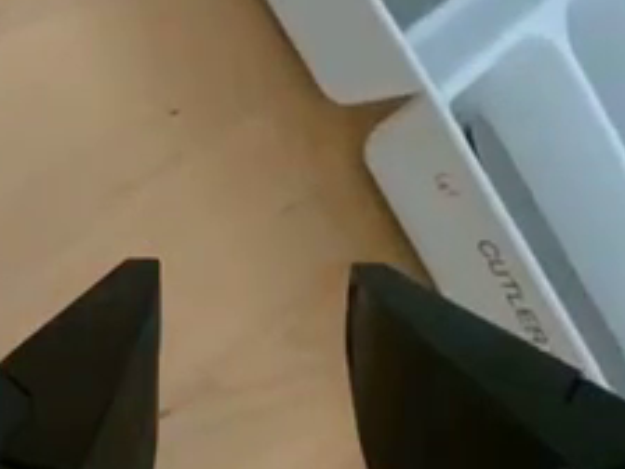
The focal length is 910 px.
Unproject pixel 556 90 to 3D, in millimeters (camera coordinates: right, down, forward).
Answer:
(67, -41, 268)

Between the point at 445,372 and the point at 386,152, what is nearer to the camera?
the point at 445,372

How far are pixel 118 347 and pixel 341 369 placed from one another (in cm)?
18.1

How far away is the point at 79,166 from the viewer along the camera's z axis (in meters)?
0.214

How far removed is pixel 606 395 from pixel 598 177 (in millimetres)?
212

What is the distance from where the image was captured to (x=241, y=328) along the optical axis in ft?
0.778

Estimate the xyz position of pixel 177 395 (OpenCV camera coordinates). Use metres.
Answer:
(-0.033, 0.039, 0.223)

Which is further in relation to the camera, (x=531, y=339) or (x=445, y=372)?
(x=531, y=339)

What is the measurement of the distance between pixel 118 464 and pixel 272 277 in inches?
6.71

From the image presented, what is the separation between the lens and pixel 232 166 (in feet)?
0.796

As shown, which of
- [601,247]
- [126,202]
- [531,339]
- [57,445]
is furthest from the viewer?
[601,247]

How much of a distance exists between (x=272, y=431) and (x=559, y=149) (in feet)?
0.389

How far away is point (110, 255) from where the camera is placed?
0.711 ft

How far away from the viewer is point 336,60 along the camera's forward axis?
9.37 inches

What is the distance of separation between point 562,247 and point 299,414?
10.6 centimetres

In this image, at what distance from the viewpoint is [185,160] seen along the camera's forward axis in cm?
23.3

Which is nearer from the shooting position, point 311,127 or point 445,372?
point 445,372

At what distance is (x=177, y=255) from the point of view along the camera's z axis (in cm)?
22.8

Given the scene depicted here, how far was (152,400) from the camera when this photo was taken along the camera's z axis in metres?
0.097

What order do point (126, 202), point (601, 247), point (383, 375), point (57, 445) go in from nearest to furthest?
point (57, 445) < point (383, 375) < point (126, 202) < point (601, 247)

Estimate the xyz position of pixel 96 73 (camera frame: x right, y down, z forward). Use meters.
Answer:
(-0.054, -0.040, 0.221)

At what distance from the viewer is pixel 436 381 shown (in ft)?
0.265
